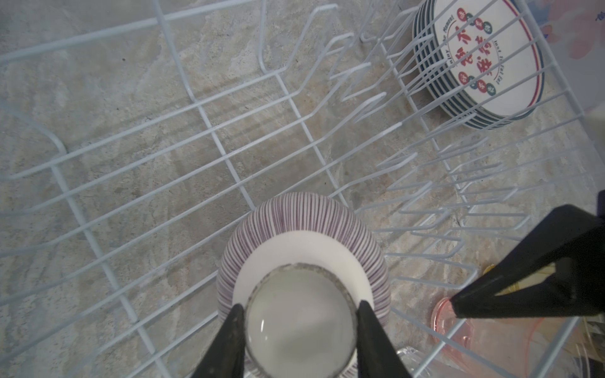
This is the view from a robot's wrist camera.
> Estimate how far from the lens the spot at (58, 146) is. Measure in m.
0.170 metres
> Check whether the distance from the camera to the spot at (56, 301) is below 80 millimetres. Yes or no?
no
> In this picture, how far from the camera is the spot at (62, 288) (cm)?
16.1 centimetres
